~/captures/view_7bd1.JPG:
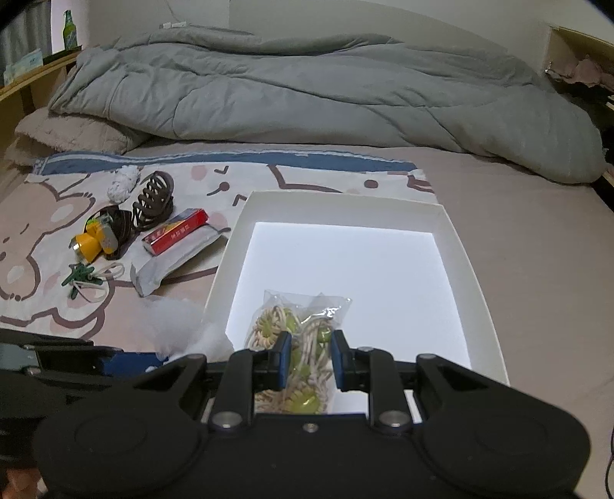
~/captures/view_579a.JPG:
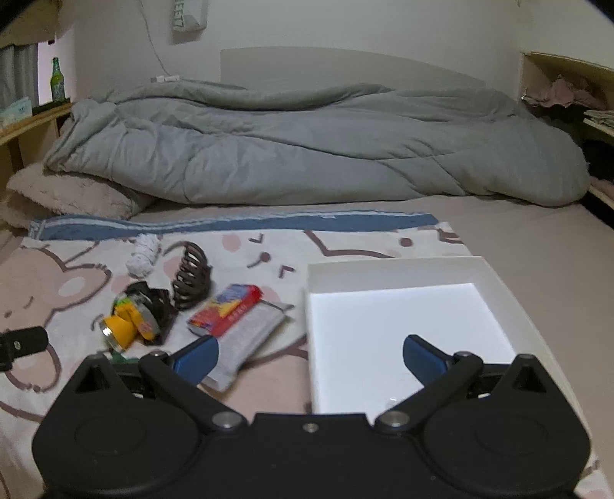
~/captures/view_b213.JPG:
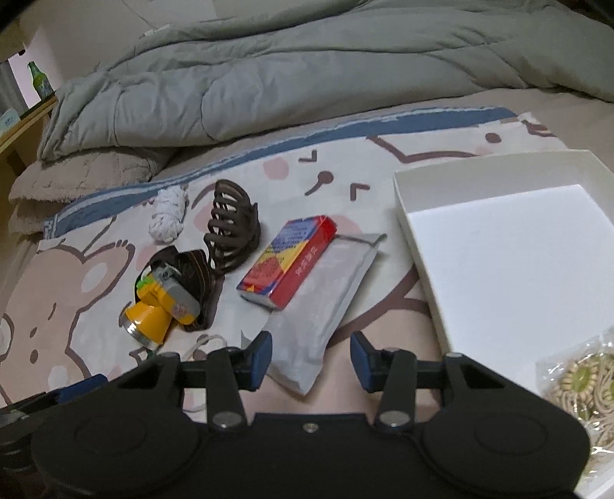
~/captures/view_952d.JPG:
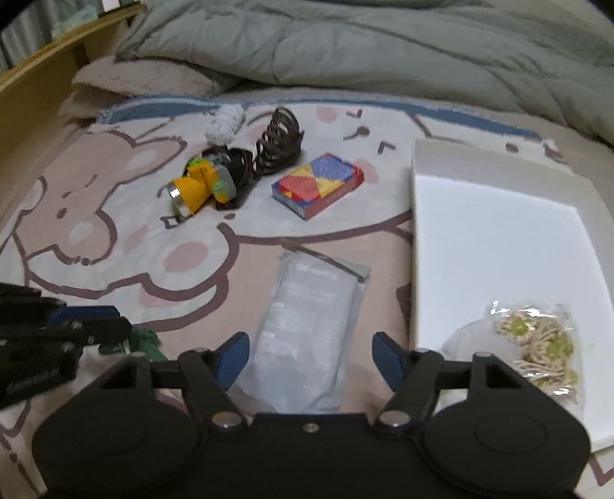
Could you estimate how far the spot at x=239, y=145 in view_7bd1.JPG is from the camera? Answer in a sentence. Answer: The spot at x=239, y=145 in view_7bd1.JPG lies at roughly 60.4cm from the camera.
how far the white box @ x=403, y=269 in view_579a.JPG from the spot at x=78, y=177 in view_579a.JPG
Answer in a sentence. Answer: From the white box @ x=403, y=269 in view_579a.JPG to the spot at x=78, y=177 in view_579a.JPG it is 72.5cm.
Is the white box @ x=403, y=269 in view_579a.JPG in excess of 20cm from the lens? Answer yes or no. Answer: Yes
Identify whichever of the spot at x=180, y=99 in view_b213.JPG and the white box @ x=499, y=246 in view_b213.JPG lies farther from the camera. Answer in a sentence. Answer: Comparing the spot at x=180, y=99 in view_b213.JPG with the white box @ x=499, y=246 in view_b213.JPG, the object at greater depth is the spot at x=180, y=99 in view_b213.JPG.
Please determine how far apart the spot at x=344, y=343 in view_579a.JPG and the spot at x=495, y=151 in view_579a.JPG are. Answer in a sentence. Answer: The spot at x=495, y=151 in view_579a.JPG lies at a distance from the spot at x=344, y=343 in view_579a.JPG of about 76.3cm.
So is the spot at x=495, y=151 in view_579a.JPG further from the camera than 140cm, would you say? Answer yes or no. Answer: No
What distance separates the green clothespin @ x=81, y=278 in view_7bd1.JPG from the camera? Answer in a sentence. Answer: The distance between the lens and the green clothespin @ x=81, y=278 in view_7bd1.JPG is 29.7cm.
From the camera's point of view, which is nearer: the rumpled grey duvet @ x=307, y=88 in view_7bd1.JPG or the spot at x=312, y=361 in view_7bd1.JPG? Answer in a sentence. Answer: Of the spot at x=312, y=361 in view_7bd1.JPG and the rumpled grey duvet @ x=307, y=88 in view_7bd1.JPG, the one nearer the lens is the spot at x=312, y=361 in view_7bd1.JPG.
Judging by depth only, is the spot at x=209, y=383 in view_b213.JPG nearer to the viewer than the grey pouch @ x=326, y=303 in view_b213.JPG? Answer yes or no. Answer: Yes
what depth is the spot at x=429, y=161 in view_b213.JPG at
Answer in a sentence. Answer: From where the picture was taken, the spot at x=429, y=161 in view_b213.JPG is about 30.3cm away.
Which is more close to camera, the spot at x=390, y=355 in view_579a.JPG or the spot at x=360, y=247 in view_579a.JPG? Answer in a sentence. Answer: Out of the spot at x=390, y=355 in view_579a.JPG and the spot at x=360, y=247 in view_579a.JPG, closest to the camera is the spot at x=390, y=355 in view_579a.JPG.
